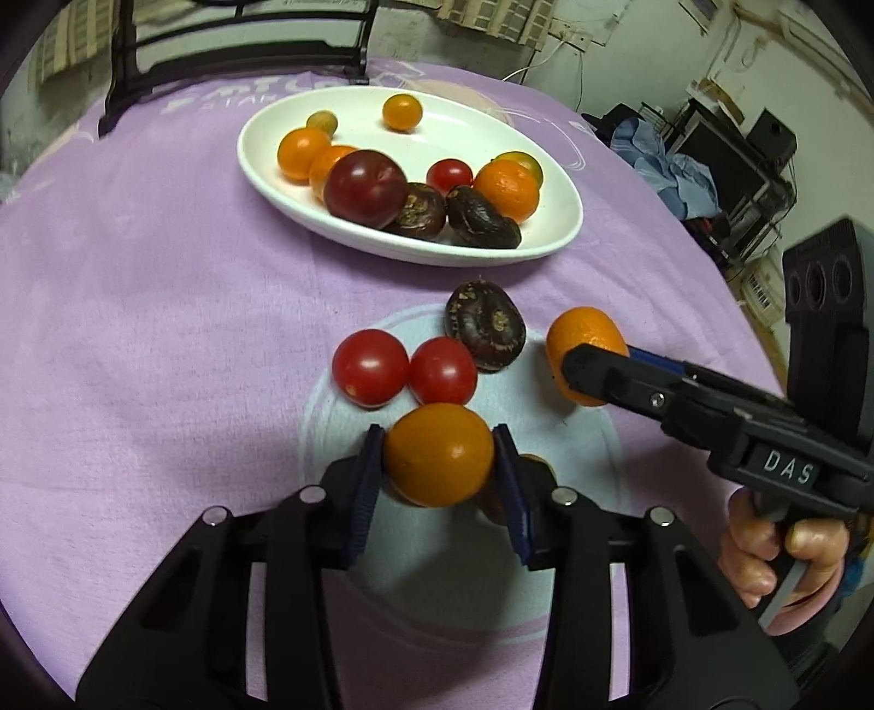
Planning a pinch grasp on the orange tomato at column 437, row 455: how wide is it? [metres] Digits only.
0.037

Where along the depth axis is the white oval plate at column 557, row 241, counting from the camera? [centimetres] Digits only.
17.7

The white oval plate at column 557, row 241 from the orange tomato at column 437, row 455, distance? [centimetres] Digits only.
14.0

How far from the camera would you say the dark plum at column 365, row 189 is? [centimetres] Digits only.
12.8

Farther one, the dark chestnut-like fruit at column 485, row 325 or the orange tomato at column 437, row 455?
dark chestnut-like fruit

